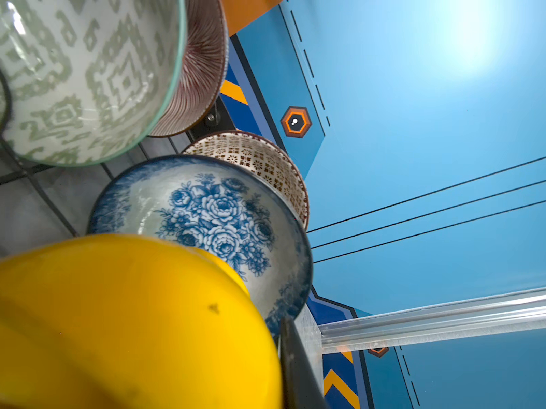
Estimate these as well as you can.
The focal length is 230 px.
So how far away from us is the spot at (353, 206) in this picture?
The camera is 40.2 centimetres from the spot at (353, 206).
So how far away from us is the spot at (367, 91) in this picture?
The camera is 31.7 centimetres from the spot at (367, 91).
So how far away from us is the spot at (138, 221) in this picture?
The camera is 13.6 centimetres from the spot at (138, 221).
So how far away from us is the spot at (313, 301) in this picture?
The camera is 53.0 centimetres from the spot at (313, 301).
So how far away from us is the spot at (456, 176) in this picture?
The camera is 35.8 centimetres from the spot at (456, 176).
